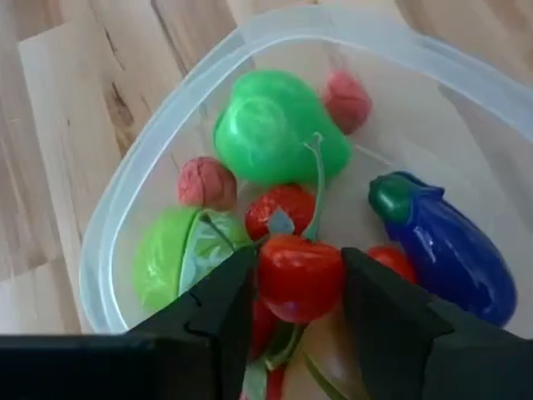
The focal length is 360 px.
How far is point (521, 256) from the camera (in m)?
0.144
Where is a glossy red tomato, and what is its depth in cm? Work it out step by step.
Location: (300, 277)
Edges: (298, 323), (303, 238)
Size in pixels = √((303 − 298)² + (323 − 238)²) = 85 px
Physical size ≈ 2.4 cm
Distance = focal length × physical size / size in pixels = 360 × 2.4 / 85 = 10.2 cm
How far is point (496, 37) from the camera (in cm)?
16.0
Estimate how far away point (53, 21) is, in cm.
19.2
